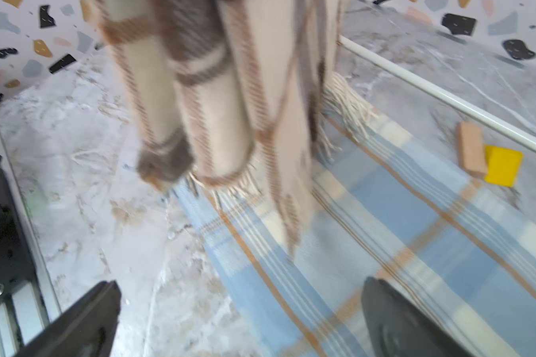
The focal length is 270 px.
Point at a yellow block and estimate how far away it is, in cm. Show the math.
Pixel: (504, 158)
Edge pixels: (497, 184), (504, 148)
Size in the image = √((504 − 497)² + (184 − 148)²) = 37 px
Real size ≈ 4.2 cm
Depth = focal length × real size ÷ size in the image = 270 × 4.2 ÷ 37 = 30.6 cm
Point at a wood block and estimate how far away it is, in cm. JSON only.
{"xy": [472, 164], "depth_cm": 33.3}
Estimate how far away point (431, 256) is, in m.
0.278
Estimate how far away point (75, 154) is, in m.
0.421
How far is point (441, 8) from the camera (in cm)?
50.7
